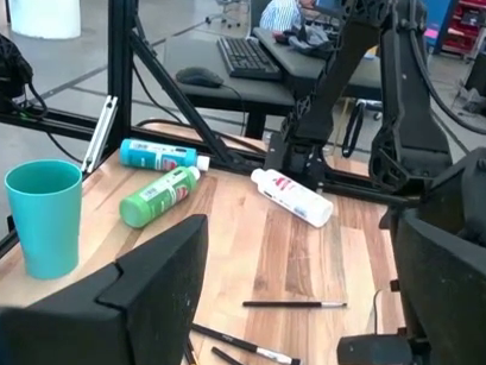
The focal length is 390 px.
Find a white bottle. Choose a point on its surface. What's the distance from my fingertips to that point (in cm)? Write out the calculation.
Where the fingertips would meet: pixel (304, 231), depth ≈ 10.9 cm
White bottle: pixel (279, 188), depth ≈ 68.7 cm
Forward = object depth − fingertip depth = 68.7 − 10.9 = 57.8 cm
Right of the fingertips ≈ 1.2 cm
Down from the fingertips ≈ 2.1 cm
Total distance = √(forward² + right² + down²) = √(57.8² + 1.2² + 2.1²) = 57.9 cm
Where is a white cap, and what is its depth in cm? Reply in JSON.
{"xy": [202, 159], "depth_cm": 73.8}
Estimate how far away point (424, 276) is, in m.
0.091
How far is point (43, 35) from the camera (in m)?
3.940
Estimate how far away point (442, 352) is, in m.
0.085
